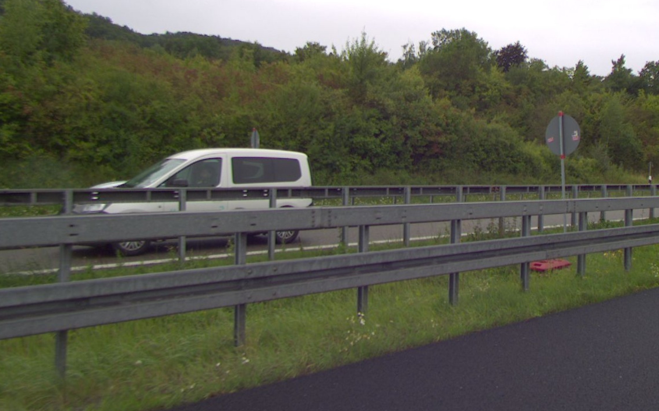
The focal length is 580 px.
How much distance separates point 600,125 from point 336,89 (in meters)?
50.7

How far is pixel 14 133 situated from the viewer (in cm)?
1981

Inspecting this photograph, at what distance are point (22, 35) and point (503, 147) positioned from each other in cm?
2304

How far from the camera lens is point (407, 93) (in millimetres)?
29112

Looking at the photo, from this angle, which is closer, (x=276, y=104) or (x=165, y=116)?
(x=165, y=116)

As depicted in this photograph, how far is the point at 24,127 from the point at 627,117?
66.7 m

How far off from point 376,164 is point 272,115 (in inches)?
225

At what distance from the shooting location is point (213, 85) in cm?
2648

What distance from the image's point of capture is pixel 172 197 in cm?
824

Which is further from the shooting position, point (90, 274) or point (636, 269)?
point (636, 269)

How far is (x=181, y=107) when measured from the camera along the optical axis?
881 inches

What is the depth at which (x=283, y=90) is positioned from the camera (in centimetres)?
2464

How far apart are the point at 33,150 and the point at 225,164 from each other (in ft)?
36.6

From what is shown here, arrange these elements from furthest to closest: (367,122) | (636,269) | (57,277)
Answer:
(367,122)
(636,269)
(57,277)

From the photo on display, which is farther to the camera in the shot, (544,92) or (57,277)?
(544,92)

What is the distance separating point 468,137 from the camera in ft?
98.9

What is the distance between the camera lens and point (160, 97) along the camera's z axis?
73.1 ft

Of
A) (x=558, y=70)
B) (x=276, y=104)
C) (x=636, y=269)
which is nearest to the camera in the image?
(x=636, y=269)

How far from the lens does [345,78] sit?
28.0 meters

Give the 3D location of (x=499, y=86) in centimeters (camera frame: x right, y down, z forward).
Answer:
(2081, -1390, 6786)

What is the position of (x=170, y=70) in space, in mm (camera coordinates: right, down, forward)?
(-6723, -5621, 25708)

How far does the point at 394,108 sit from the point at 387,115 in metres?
0.64

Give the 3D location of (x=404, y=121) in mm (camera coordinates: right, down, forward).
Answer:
(3660, -3892, 27495)
